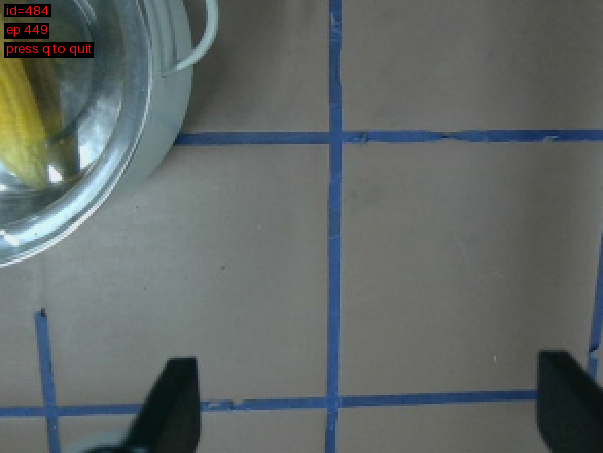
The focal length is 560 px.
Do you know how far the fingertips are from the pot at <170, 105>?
About 23.9 cm
